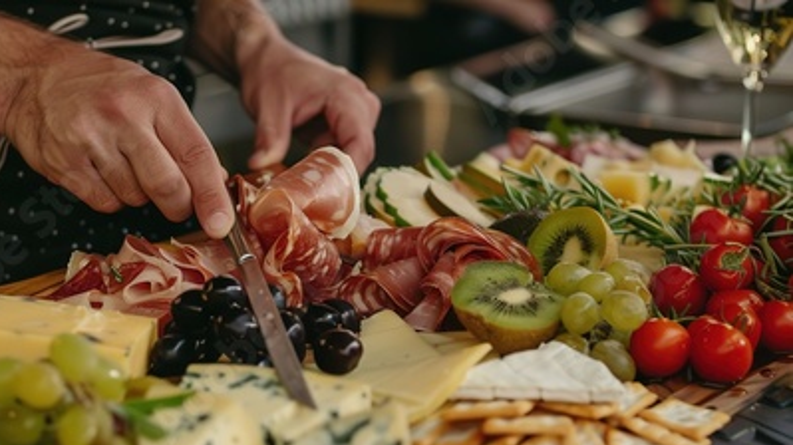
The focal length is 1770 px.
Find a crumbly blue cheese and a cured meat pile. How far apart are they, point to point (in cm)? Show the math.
Crumbly blue cheese: pixel (277, 398), depth: about 102.3 cm
Cured meat pile: pixel (303, 251), depth: about 120.5 cm
Difference across the image: about 8.9 cm
Depth difference = 120.5 - 102.3 = 18.2 cm
Distance = sqrt(difference across the image^2 + depth difference^2) = sqrt(8.9^2 + 18.2^2) = 20.3 cm
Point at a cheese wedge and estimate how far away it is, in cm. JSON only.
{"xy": [0, 332], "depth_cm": 105.7}
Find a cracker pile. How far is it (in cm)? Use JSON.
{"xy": [571, 442], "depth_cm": 103.4}
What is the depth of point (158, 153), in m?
1.184
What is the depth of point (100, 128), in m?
1.205
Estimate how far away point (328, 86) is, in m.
1.494
